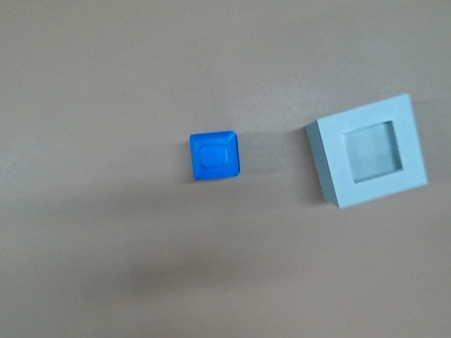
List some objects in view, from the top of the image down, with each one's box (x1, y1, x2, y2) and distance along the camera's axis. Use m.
1. light blue square block: [307, 94, 428, 207]; 0.370 m
2. small blue cube: [189, 131, 240, 180]; 0.364 m

